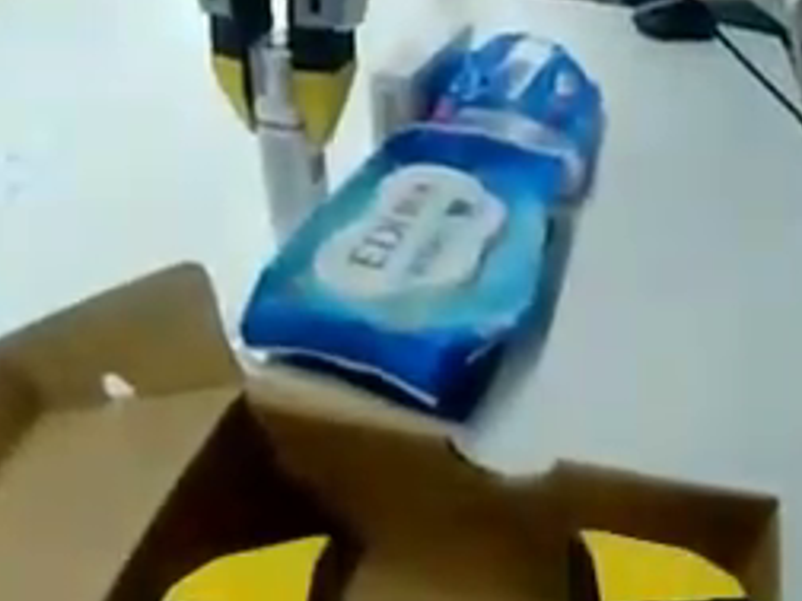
**Question:** What distance is the blue wet-wipe pack @ (415, 275) from the camera at? No need to be exact.
**Answer:** Approximately 30 cm.

**Question:** teleop here, will the blue wet-wipe pack @ (415, 275) fit between the pads at 20 cm open?
**Answer:** Yes.

